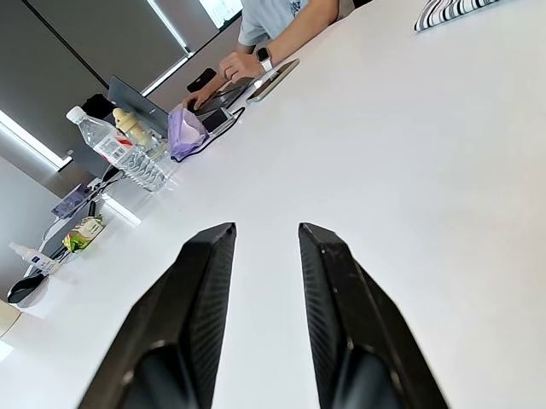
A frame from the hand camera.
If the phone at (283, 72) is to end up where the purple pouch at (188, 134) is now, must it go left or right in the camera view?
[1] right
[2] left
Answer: [2]
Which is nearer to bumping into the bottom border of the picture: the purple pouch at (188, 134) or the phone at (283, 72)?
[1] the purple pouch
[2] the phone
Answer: [1]
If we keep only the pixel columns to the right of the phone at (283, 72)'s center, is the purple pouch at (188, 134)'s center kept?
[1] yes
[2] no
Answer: [2]
